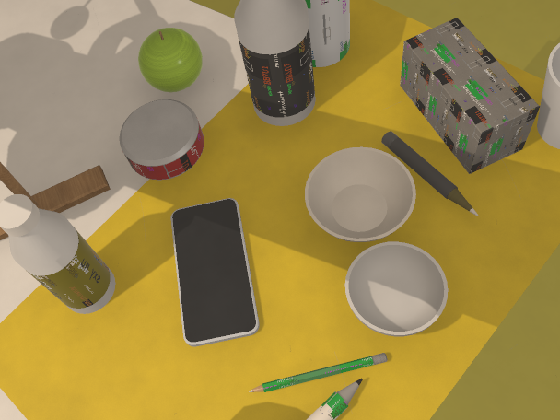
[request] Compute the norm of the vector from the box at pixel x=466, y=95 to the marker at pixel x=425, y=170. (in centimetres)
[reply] Approx. 7.8 cm.
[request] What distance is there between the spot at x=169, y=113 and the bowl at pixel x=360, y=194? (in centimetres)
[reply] Approx. 21.5 cm.
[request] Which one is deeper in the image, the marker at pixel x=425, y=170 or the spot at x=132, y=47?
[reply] The spot at x=132, y=47.
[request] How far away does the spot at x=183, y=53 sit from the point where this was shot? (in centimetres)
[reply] Approx. 65.2 cm.
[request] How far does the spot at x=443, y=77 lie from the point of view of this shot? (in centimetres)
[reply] Approx. 58.2 cm.
